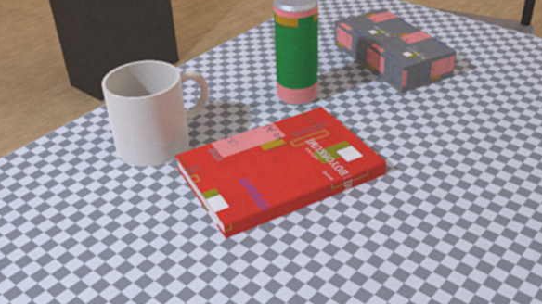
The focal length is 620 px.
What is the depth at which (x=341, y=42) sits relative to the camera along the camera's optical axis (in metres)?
0.896

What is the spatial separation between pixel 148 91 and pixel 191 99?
0.087m

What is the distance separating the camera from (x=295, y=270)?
565 millimetres

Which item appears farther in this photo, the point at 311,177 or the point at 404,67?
the point at 404,67

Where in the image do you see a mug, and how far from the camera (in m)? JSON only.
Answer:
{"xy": [153, 116], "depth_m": 0.662}

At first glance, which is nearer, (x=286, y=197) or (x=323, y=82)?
(x=286, y=197)

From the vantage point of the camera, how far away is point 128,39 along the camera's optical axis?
2349 mm

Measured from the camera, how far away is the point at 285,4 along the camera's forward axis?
0.716m

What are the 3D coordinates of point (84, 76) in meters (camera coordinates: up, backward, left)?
(0.285, -2.351, 0.699)

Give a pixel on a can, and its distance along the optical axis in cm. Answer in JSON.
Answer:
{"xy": [296, 47], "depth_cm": 73.5}

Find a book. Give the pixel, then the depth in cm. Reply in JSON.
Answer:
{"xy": [277, 170], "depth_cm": 65.5}

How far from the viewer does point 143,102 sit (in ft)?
2.131

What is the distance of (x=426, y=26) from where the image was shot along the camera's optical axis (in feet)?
3.147

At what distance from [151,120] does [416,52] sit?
360 millimetres

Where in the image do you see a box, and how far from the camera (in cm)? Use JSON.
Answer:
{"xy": [394, 49], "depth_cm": 81.5}

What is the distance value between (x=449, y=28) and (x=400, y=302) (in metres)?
0.554

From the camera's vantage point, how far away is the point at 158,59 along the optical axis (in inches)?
98.54

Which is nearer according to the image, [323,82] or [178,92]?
[178,92]

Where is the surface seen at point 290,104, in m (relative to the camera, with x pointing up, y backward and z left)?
(0.061, -0.789, -0.024)

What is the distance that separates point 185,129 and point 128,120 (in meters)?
0.072

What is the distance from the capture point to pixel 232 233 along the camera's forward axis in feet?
1.973
